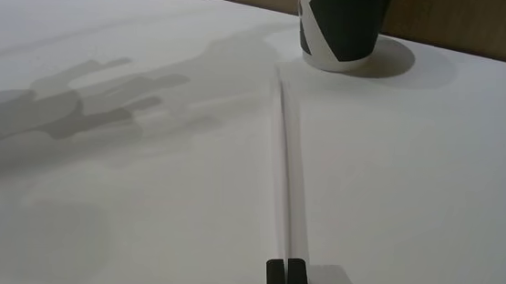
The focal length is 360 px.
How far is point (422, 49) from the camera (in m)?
0.35
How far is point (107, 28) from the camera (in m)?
0.40
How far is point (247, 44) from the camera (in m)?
0.37
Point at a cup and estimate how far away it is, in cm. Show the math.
Location: (343, 5)
Endpoints: (301, 22), (382, 22)
Size in pixels = 382 - 301 = 81 px
Real size ≈ 6.7 cm
Distance = focal length * real size / size in pixels = 360 * 6.7 / 81 = 29.8 cm
